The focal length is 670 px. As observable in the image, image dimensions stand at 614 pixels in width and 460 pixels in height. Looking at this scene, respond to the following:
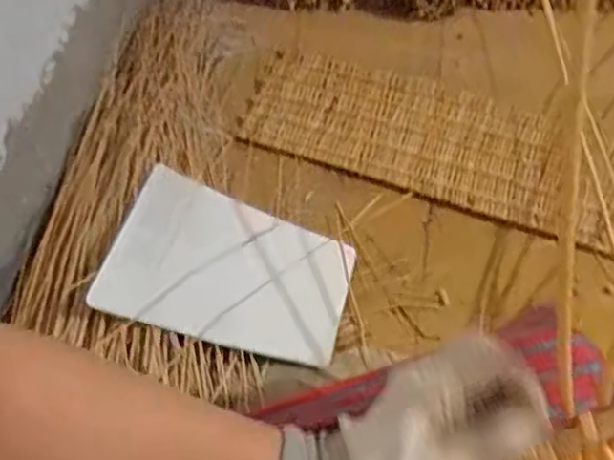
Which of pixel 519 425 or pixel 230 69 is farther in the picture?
pixel 230 69

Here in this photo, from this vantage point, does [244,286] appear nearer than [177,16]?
Yes

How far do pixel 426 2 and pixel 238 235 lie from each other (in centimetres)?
64.1

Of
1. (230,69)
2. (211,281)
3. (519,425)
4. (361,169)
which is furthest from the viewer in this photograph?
(230,69)

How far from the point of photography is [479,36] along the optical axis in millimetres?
1372

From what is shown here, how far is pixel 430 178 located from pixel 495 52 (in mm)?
446

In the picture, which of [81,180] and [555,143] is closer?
[81,180]

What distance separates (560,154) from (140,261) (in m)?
0.709

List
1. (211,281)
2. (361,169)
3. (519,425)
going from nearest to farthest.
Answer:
(519,425), (211,281), (361,169)

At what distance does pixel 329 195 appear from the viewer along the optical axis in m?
1.128

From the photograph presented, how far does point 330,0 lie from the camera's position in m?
1.353

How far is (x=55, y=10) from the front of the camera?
1262 millimetres

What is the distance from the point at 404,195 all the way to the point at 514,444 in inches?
30.14

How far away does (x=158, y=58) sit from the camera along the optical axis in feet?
3.913

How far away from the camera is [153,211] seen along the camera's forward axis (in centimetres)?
97.1

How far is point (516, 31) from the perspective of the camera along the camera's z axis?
4.554ft

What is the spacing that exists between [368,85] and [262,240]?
384 mm

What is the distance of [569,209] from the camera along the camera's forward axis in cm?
109.4

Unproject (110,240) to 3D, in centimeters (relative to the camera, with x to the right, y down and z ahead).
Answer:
(-28.1, 1.4, 95.3)

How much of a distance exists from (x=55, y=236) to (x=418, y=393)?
2.403ft

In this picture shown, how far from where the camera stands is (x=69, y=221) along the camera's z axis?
0.991 metres

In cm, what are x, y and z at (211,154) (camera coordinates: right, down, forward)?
(-16.3, -12.9, 114.2)

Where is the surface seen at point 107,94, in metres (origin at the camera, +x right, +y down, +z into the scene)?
(-0.349, -0.237, 1.170)
